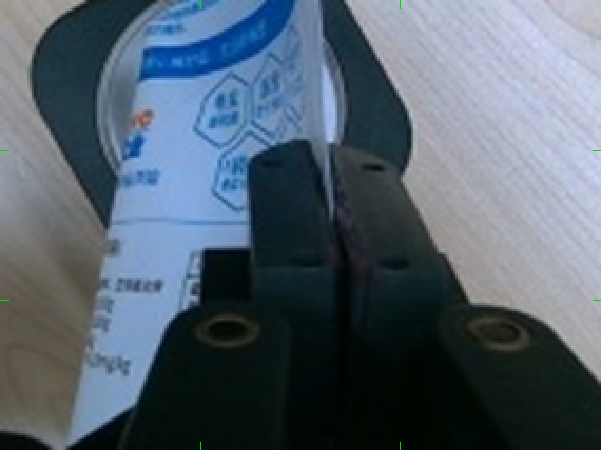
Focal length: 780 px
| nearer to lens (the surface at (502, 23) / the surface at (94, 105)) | surface at (94, 105) |
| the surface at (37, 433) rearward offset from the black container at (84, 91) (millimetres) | 85 |
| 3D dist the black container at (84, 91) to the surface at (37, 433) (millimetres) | 137 |
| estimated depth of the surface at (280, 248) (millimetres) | 85 |
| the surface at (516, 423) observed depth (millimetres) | 64 |
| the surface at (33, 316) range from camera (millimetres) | 256 |
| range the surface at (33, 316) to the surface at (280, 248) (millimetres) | 193 |
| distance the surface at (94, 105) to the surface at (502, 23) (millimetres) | 150 |
